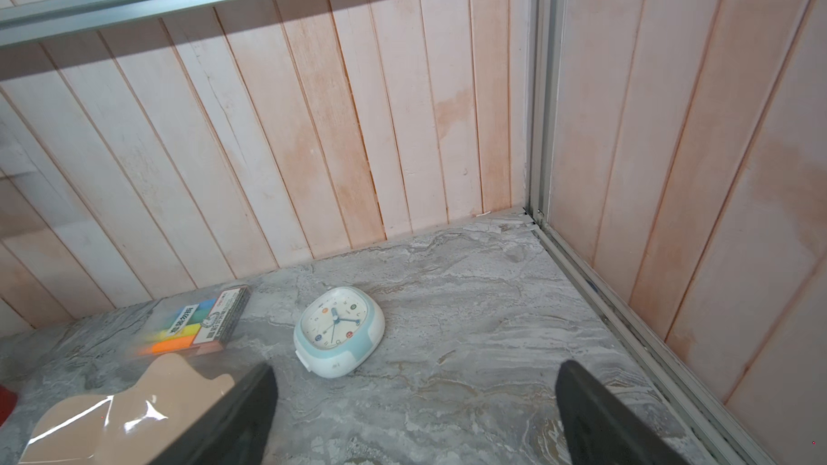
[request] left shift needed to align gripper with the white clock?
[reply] yep
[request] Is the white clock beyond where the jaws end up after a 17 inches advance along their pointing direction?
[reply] nope
